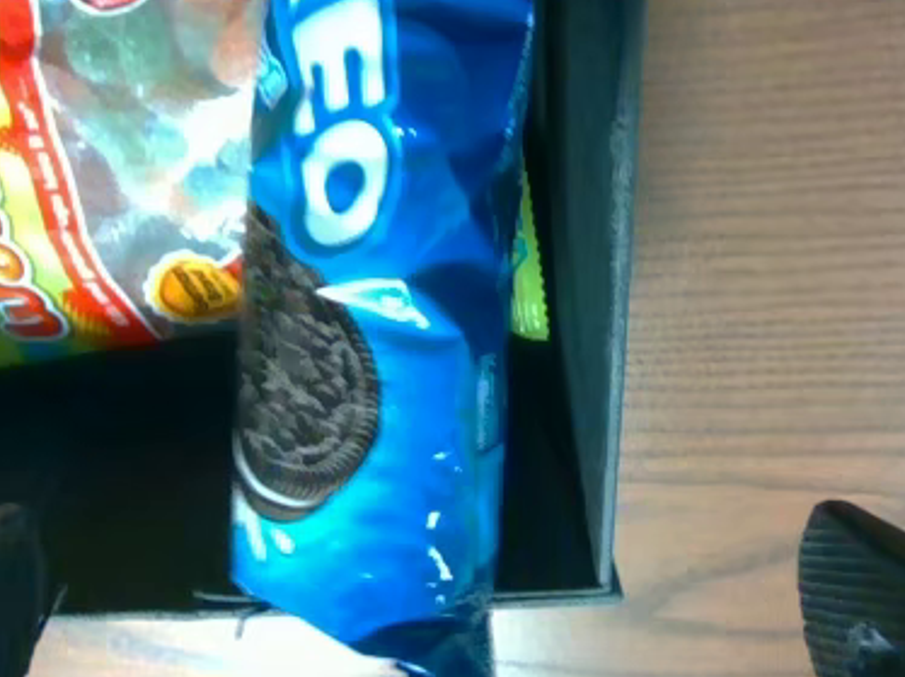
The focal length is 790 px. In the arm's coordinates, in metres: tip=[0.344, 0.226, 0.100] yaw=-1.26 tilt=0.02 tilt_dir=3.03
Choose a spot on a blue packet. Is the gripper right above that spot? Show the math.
Blue packet: pixel (385, 184)
Going straight down, the gripper lands at: (409, 448)
Offset right in the picture ≈ -0.004 m
Offset up in the picture ≈ 0.037 m
Picture right, in the arm's axes = (cos(yaw), sin(yaw)) = (cos(-1.26), sin(-1.26)) = (0.306, -0.952)
Picture up, in the arm's axes = (-sin(yaw), cos(yaw)) = (0.952, 0.306)
Move = offset right · picture right + offset up · picture up = -0.004 · (0.306, -0.952) + 0.037 · (0.952, 0.306) = (0.034, 0.015) m
Target = tip + move = (0.344, 0.226) + (0.034, 0.015) = (0.378, 0.241) m
Length of the move = √(0.034² + 0.015²) = 0.037 m
Lined up (within 0.02 m)? 0.037 ≥ 0.02, so no
